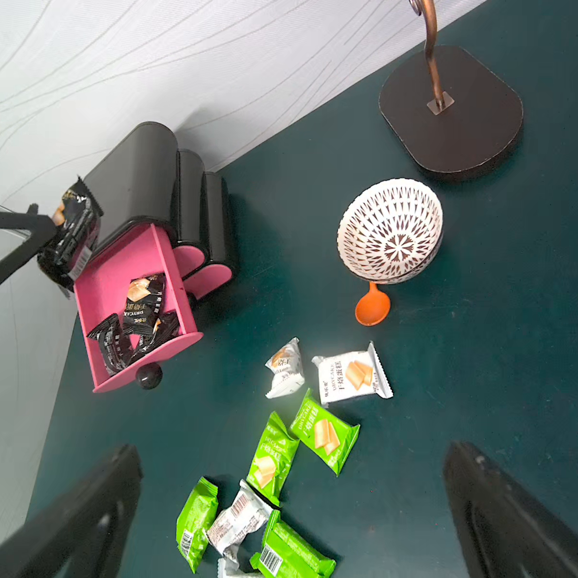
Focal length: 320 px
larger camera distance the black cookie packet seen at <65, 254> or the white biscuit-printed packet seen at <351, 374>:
The white biscuit-printed packet.
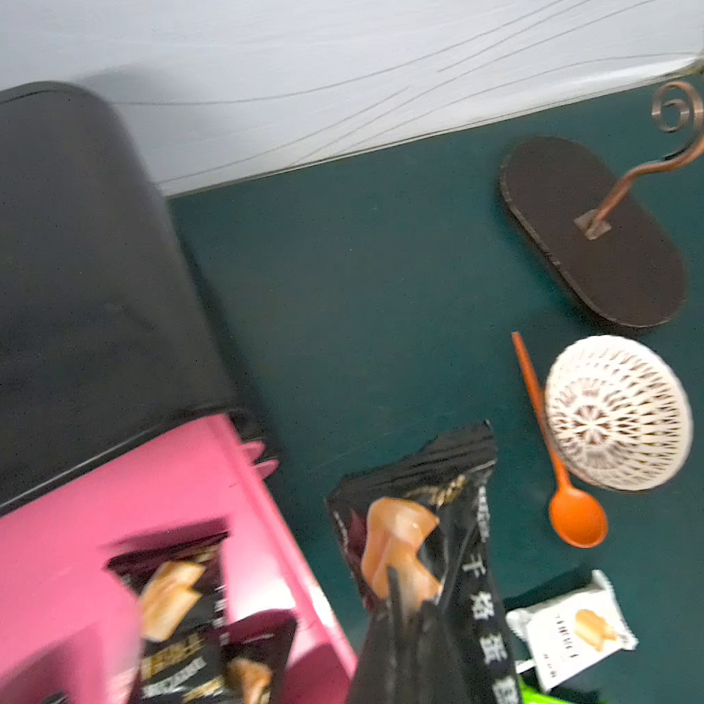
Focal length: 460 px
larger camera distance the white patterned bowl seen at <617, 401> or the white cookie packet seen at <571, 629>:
The white patterned bowl.
